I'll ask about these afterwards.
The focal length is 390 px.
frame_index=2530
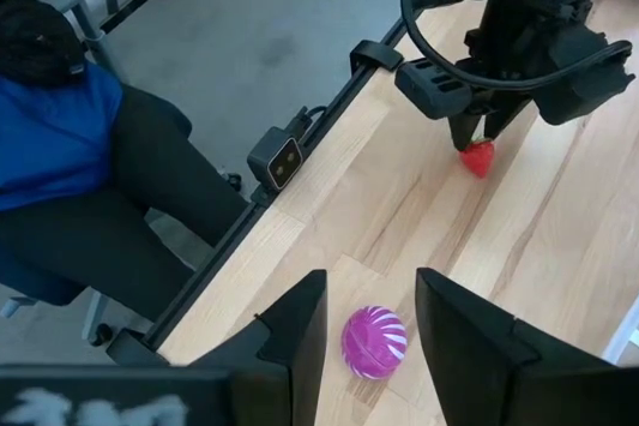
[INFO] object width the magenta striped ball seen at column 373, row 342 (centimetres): 5.1
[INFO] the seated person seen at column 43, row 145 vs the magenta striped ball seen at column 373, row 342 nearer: magenta striped ball
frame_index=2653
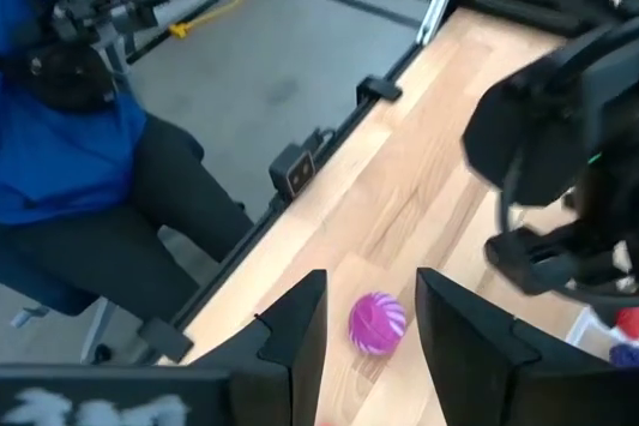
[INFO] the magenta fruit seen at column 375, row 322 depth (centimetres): 33.6
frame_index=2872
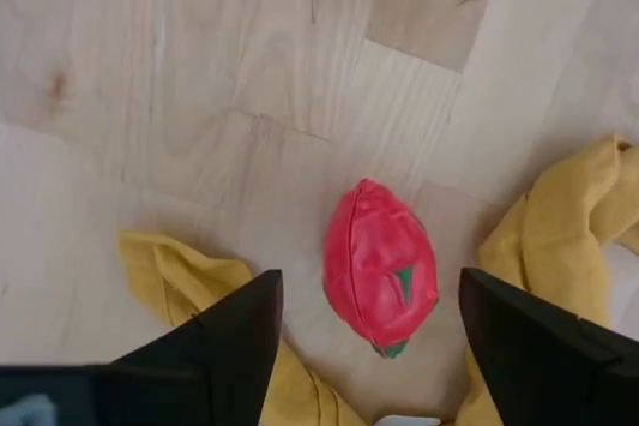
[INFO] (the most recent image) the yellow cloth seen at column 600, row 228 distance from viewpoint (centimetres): 17.3
